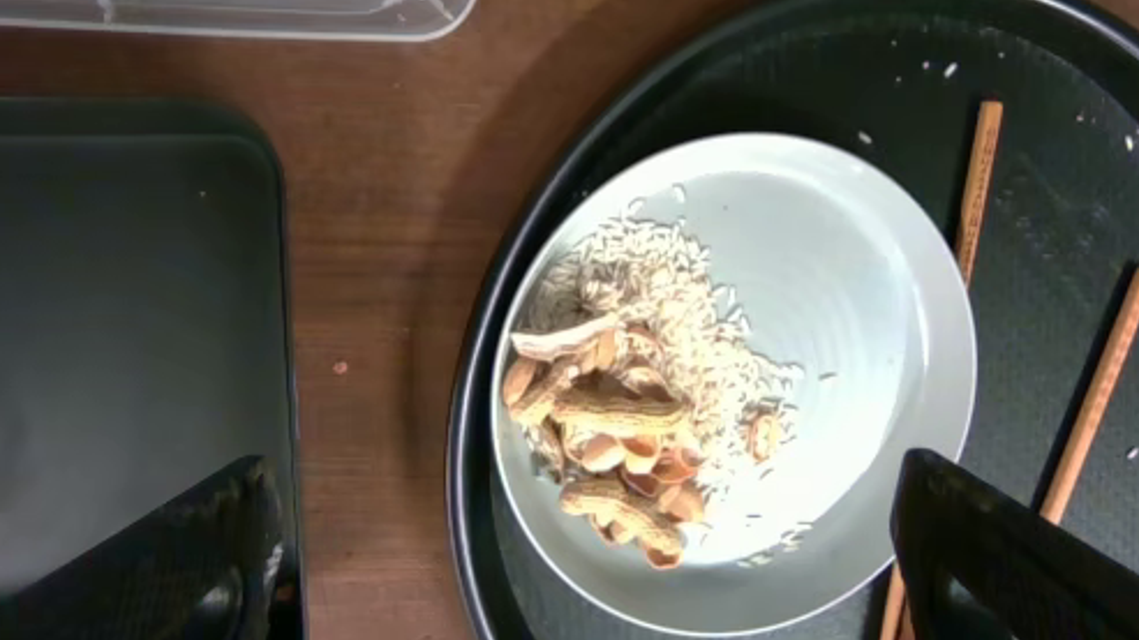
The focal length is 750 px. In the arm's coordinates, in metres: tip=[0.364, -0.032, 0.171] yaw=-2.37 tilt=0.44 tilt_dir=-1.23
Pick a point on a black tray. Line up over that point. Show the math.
Black tray: pixel (1123, 181)
Going straight down, the gripper lands at: (498, 299)
Gap right in the image ≈ 0.269 m
Gap up in the image ≈ 0.043 m
Image right, in the arm's axes = (cos(yaw), sin(yaw)) = (cos(-2.37), sin(-2.37)) = (-0.717, -0.697)
Image up, in the arm's axes = (-sin(yaw), cos(yaw)) = (0.697, -0.717)
Move = gap right × image right + gap up × image up = 0.269 × (-0.717, -0.697) + 0.043 × (0.697, -0.717) = (-0.163, -0.218) m
Target = tip + move = (0.364, -0.032) + (-0.163, -0.218) = (0.201, -0.250) m
Length of the move = √((-0.163)² + (-0.218)²) = 0.272 m
Lined up before the move (within 0.02 m)? 0.272 ≥ 0.02, so no
